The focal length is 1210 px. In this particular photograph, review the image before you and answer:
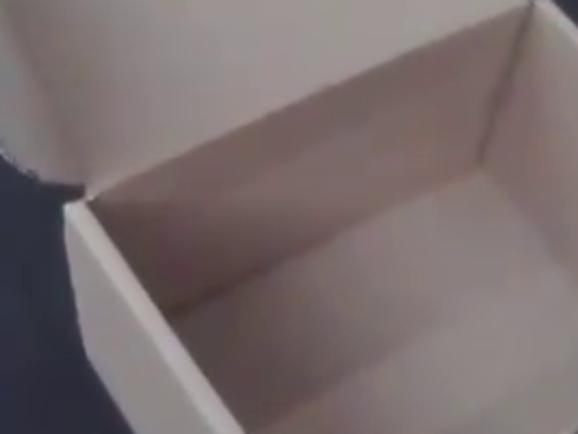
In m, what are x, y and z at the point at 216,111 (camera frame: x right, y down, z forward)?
(-0.021, -0.030, 0.341)

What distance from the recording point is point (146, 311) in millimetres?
308

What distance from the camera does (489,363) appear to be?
40.9 centimetres

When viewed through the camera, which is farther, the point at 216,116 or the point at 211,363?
the point at 211,363

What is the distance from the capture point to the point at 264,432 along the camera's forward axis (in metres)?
0.386

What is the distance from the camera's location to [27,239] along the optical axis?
0.421 metres

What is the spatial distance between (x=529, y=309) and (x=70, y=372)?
163mm

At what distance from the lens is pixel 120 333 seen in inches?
13.17

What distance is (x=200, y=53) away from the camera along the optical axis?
0.341 m

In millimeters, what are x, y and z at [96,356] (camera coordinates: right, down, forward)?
(-62, 45, 381)

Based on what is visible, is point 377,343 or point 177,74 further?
point 377,343

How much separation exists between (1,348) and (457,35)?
0.601 feet

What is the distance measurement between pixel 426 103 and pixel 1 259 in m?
0.158

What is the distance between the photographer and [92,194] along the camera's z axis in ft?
1.070

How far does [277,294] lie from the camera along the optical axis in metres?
0.416

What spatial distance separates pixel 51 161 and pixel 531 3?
0.600ft

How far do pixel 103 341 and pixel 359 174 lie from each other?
0.354ft

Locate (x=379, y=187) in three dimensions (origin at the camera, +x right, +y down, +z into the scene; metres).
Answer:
(0.032, -0.010, 0.425)

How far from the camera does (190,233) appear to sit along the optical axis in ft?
1.224

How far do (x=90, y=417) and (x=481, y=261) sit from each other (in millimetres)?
152
